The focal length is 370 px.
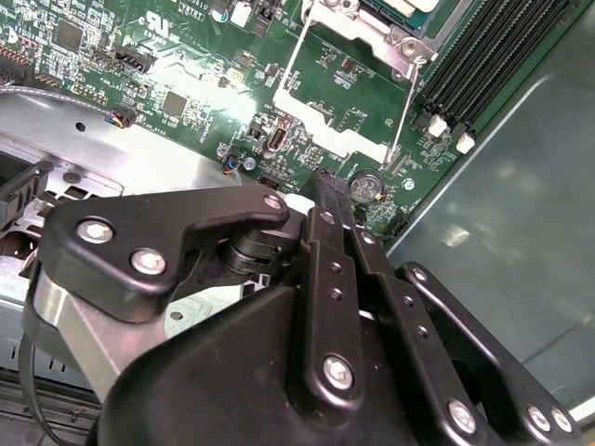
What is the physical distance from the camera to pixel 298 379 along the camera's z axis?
0.207 feet

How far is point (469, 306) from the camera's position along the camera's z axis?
177 mm

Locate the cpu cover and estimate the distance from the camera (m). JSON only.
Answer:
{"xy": [409, 38], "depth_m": 0.182}

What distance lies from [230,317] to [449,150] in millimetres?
193

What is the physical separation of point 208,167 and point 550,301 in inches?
7.31

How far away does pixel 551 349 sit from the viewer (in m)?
0.14

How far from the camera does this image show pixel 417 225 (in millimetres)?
241

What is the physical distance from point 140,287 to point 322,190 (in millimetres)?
97

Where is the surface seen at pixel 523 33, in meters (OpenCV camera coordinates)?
(0.116, -0.095, 0.185)

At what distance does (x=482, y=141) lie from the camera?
0.21m

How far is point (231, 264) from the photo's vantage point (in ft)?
0.37

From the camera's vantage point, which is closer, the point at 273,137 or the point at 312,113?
the point at 312,113

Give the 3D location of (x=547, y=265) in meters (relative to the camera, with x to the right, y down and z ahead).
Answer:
(0.103, 0.019, 0.149)

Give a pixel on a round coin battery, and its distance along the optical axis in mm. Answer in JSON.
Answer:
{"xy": [364, 186], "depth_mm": 228}

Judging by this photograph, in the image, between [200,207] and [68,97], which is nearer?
[200,207]

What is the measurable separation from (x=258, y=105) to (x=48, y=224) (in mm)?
153

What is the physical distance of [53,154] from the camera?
23.4 cm

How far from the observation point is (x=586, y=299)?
0.430 feet

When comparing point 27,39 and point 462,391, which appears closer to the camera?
point 462,391
